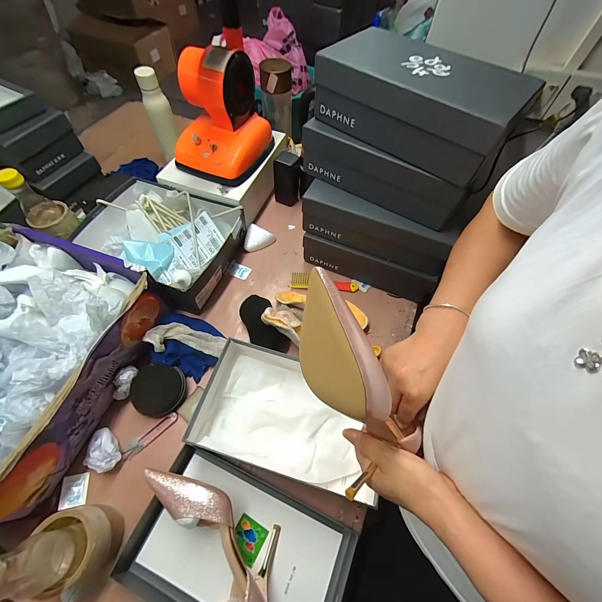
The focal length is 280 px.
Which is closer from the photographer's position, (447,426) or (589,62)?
(447,426)

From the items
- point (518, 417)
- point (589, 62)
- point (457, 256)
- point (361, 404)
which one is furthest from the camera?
point (589, 62)

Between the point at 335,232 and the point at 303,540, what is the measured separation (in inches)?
21.39

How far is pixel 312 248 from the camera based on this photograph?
2.129 feet

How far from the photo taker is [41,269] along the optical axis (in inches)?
19.66

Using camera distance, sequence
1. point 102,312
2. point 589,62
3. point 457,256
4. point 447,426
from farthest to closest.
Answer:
1. point 589,62
2. point 102,312
3. point 457,256
4. point 447,426

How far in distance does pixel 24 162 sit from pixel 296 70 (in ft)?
2.440

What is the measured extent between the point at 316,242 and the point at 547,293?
476mm

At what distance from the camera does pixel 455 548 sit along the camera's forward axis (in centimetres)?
23.4

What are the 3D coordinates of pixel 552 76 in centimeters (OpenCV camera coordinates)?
(51.4, -45.9, 57.1)

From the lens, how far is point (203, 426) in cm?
47.8

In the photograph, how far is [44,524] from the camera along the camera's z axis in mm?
370

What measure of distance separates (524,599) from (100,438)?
1.865 feet

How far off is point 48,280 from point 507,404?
0.648 metres

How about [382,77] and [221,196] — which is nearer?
[382,77]

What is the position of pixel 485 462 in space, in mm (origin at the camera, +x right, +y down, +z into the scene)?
(147, 129, 223)

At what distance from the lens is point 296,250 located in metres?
0.716

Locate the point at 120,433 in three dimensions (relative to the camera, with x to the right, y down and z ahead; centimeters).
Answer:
(-31.8, 23.3, 49.2)

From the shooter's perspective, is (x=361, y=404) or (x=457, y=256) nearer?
(x=361, y=404)

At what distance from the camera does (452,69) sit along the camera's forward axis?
410 millimetres

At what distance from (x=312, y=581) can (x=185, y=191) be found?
0.771 m

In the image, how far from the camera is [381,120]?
0.436 metres

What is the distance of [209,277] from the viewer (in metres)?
0.596
